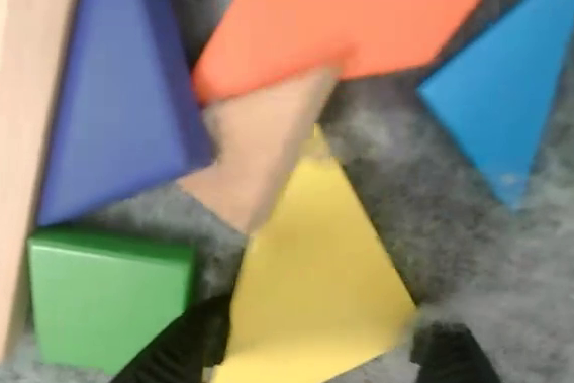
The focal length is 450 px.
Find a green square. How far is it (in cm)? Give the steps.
Location: (107, 298)
Opposite edges: (30, 289), (179, 315)
Size in pixels = √((179 − 30)² + (315 − 289)²) = 151 px
Physical size ≈ 3.5 cm
Distance = focal length × physical size / size in pixels = 450 × 3.5 / 151 = 10.4 cm
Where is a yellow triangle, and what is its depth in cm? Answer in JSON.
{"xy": [313, 287], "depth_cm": 10.8}
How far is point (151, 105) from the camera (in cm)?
8.3
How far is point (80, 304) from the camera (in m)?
0.109
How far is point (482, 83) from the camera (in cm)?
8.8
